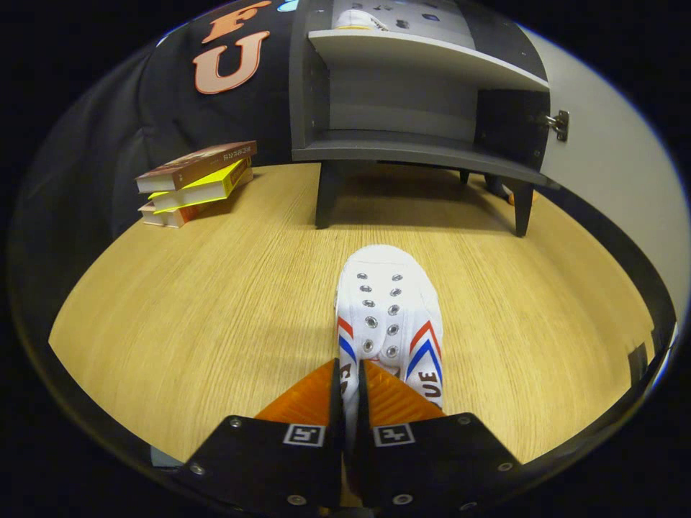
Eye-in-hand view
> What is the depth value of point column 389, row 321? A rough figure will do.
6 inches
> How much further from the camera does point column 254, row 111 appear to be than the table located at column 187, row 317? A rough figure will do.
13 inches
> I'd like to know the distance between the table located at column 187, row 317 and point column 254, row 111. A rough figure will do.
26 inches
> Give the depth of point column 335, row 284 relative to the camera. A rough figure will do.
10 inches
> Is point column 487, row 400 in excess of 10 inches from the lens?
no
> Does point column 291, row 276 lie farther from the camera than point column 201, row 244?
no
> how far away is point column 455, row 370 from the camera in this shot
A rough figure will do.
6 inches
